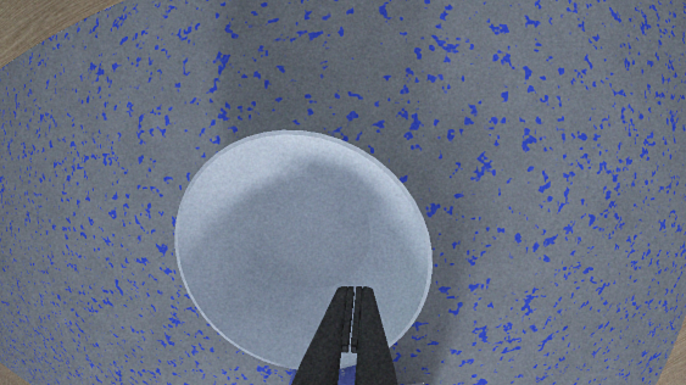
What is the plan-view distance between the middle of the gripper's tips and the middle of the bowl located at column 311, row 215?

2 in

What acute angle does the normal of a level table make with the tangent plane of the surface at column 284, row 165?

33°

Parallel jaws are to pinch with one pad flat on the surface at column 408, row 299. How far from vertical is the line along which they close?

69°

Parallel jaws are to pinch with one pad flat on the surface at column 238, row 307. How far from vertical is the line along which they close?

63°

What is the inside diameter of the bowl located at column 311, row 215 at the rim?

6 in

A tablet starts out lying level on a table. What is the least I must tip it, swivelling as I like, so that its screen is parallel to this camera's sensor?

13°

